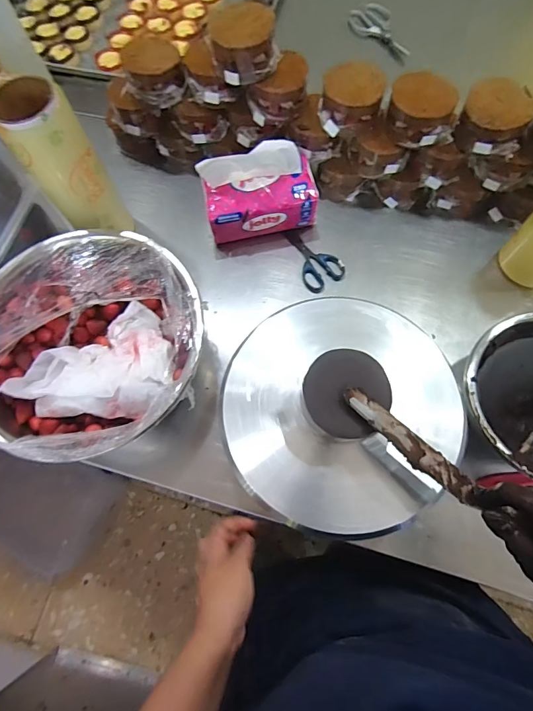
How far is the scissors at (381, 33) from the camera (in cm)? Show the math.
Opposite edges: (348, 14), (409, 53)
True size across the view ≈ 16.9 cm
Apparent size = √((409 − 348)² + (53 − 14)²) = 72 px
Focal length ≈ 380 px
Distance from the camera = focal length × true size / apparent size = 380 × 16.9 / 72 = 89.2 cm
